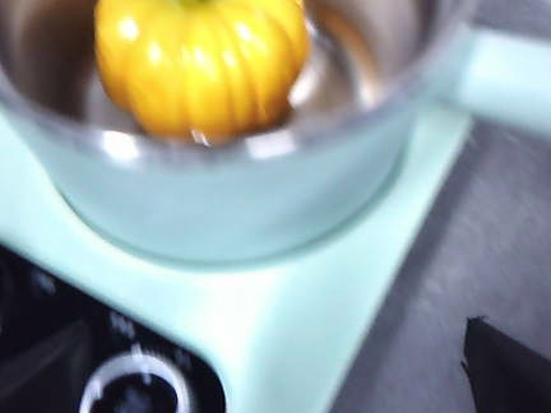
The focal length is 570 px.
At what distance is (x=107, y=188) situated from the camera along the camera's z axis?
161 mm

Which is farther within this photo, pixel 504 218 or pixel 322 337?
pixel 504 218

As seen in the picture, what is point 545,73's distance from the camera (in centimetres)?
17.4

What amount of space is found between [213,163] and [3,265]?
0.377 ft

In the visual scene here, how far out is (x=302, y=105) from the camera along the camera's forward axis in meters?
0.24

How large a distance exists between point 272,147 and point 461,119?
0.434 feet

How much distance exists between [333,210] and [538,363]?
10.0 centimetres

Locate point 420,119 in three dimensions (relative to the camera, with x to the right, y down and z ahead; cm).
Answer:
(6.1, -3.7, 24.1)

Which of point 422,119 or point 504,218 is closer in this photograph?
point 422,119

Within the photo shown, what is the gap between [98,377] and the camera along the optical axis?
177 mm

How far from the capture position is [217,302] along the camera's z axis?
20.8 centimetres

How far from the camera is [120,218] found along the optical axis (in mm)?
186

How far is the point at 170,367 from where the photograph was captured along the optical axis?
179 mm

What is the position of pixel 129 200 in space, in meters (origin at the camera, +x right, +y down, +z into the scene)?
(-0.042, -0.002, 0.166)

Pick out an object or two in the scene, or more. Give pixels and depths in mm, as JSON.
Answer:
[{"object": "steamer", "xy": [240, 198], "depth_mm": 158}, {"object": "yellow pumpkin", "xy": [202, 32], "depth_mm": 199}]

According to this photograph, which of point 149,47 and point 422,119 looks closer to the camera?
point 149,47

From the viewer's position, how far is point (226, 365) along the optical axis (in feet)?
0.65

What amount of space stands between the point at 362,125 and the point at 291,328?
8.8 cm
